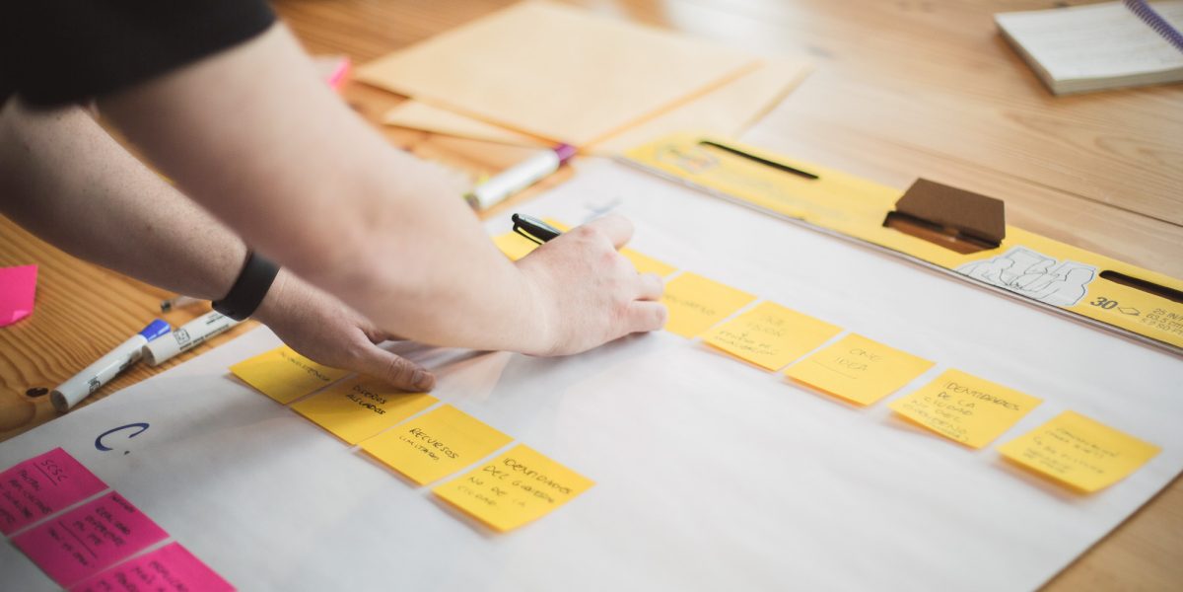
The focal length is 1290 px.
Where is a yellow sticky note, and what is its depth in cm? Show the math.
Pixel: (514, 487)
Edge pixels: (436, 493), (593, 481)
Apparent span = √((593 − 436)² + (493 − 481)²) = 157 px
Actual span ≈ 8.5 cm
Distance = focal length × actual span / apparent span = 1290 × 8.5 / 157 = 69.8 cm
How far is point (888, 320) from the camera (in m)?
0.793
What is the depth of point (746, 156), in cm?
99.5
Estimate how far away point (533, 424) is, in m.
0.737
